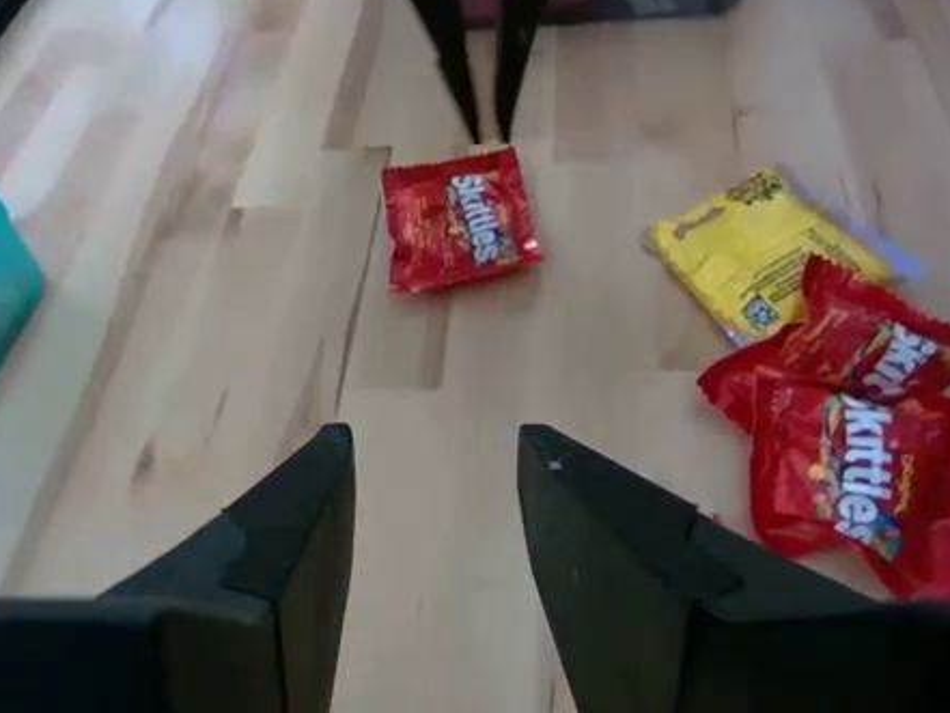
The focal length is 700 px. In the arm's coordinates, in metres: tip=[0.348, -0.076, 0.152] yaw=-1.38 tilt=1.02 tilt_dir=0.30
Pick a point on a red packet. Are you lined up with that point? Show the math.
Red packet: at (462, 231)
Spot straight below the gripper: (488, 673)
Error right in the image: about 0.007 m, ignoring height (the point only appears left of the landing spot because of the viewpoint)
Error up in the image: about 0.186 m
Image right, in the arm's axes = (cos(yaw), sin(yaw)) = (cos(-1.38), sin(-1.38)) = (0.190, -0.982)
Image up, in the arm's axes = (-sin(yaw), cos(yaw)) = (0.982, 0.190)
Move = error right * image right + error up * image up = 0.007 * (0.190, -0.982) + 0.186 * (0.982, 0.190) = (0.184, 0.028) m
Goal = tip + move = (0.348, -0.076) + (0.184, 0.028) = (0.532, -0.048) m
Distance to move = sqrt(0.184^2 + 0.028^2) = 0.186 m
Lined up (within 0.02 m)? 0.186 >= 0.02, so no
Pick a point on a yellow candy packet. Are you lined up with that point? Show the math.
Yellow candy packet: at (735, 246)
Spot straight below the gripper: (488, 673)
Error right in the image: about 0.118 m
Error up in the image: about 0.152 m
Image right, in the arm's axes = (cos(yaw), sin(yaw)) = (cos(-1.38), sin(-1.38)) = (0.190, -0.982)
Image up, in the arm's axes = (-sin(yaw), cos(yaw)) = (0.982, 0.190)
Move = error right * image right + error up * image up = 0.118 * (0.190, -0.982) + 0.152 * (0.982, 0.190) = (0.172, -0.087) m
Goal = tip + move = (0.348, -0.076) + (0.172, -0.087) = (0.520, -0.163) m
Distance to move = sqrt(0.172^2 + (-0.087)^2) = 0.193 m
Lined up (within 0.02 m)? 0.193 >= 0.02, so no
